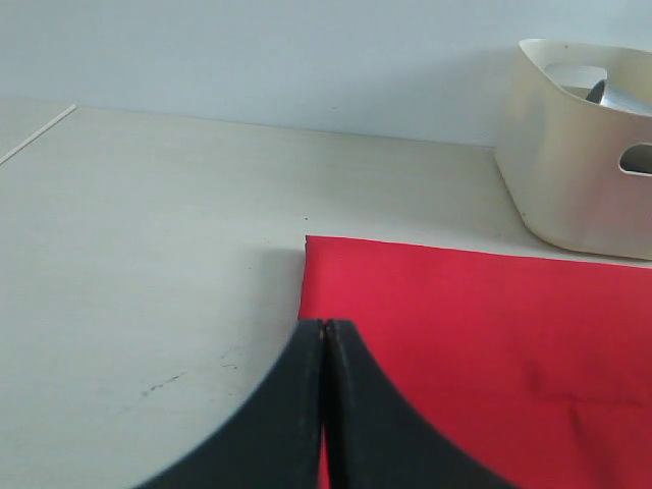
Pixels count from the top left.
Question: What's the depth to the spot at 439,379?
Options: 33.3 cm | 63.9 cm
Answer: 33.3 cm

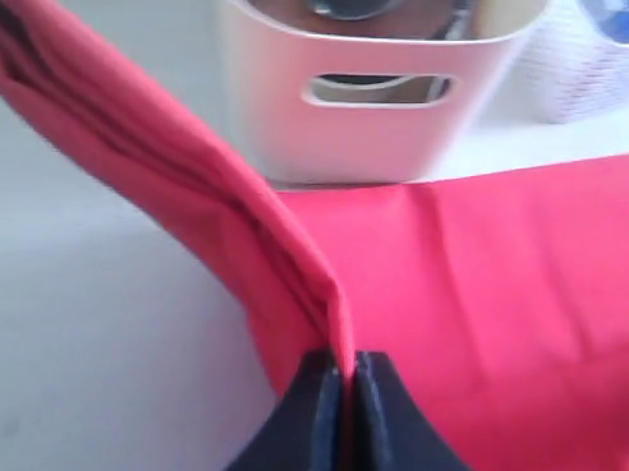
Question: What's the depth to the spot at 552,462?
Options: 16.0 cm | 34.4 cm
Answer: 34.4 cm

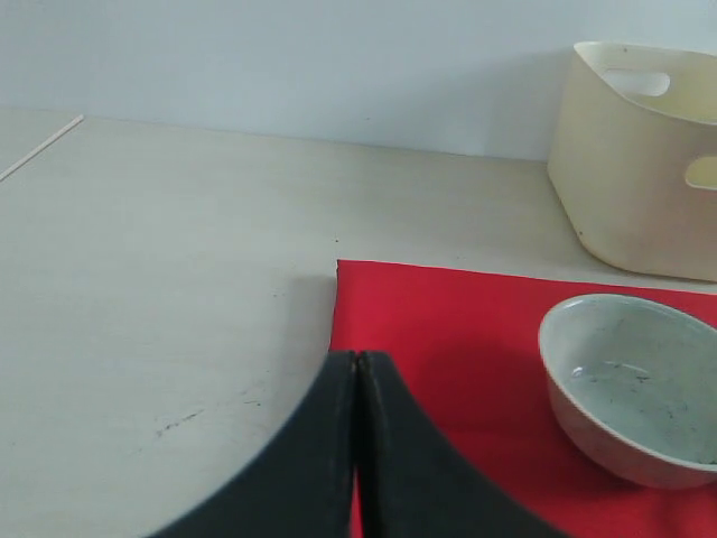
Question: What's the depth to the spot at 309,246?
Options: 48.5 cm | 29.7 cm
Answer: 48.5 cm

